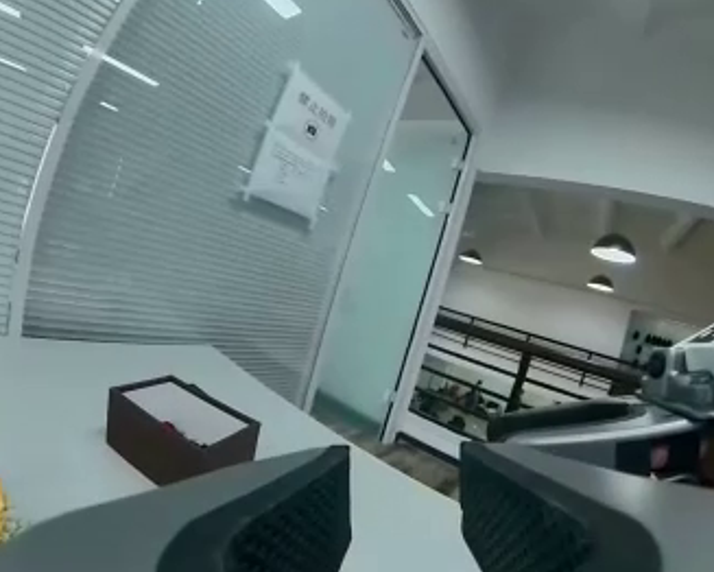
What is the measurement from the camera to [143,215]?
0.82 metres

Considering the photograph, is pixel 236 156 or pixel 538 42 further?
pixel 538 42

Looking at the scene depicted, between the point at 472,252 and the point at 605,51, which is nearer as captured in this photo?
the point at 605,51

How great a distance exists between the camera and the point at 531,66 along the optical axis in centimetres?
231.9

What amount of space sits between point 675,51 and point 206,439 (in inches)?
142.54

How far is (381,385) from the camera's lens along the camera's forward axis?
2303 mm

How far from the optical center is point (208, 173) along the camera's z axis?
0.94 m

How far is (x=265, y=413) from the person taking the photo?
2.348 ft

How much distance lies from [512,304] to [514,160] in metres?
2.54

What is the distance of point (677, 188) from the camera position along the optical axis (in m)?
1.60

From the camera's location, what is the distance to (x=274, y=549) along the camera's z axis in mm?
62

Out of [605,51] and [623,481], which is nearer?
[623,481]

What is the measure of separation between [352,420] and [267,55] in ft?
6.72

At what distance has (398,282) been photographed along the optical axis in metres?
2.12

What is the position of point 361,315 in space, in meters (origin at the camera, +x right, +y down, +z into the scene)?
(0.023, 0.169, 1.882)

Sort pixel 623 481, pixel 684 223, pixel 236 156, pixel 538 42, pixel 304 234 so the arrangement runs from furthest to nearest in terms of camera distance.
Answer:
pixel 684 223
pixel 538 42
pixel 304 234
pixel 236 156
pixel 623 481

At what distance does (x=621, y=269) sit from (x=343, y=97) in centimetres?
413.6

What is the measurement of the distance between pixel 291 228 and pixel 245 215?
20.4 centimetres

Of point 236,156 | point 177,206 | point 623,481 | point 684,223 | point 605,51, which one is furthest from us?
point 684,223

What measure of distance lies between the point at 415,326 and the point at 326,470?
239.1 centimetres

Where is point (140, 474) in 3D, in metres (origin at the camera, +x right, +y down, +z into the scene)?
(-0.315, 0.264, 0.400)

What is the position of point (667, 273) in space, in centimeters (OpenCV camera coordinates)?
(389.4, -16.1, 307.6)

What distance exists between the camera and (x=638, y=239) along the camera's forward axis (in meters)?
3.30
